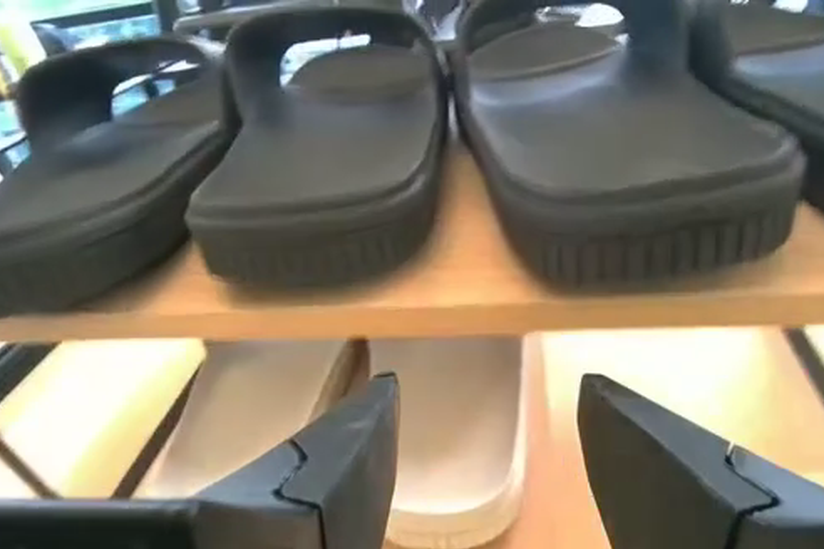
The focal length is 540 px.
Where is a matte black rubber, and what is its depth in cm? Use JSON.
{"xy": [603, 233], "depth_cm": 13.4}
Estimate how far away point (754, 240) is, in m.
0.135
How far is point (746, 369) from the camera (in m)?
0.317
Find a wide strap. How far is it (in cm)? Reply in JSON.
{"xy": [67, 86], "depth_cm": 22.2}
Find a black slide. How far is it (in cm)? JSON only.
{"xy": [314, 206], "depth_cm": 15.9}
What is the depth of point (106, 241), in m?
0.166
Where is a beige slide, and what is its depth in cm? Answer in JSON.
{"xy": [463, 441], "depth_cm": 26.0}
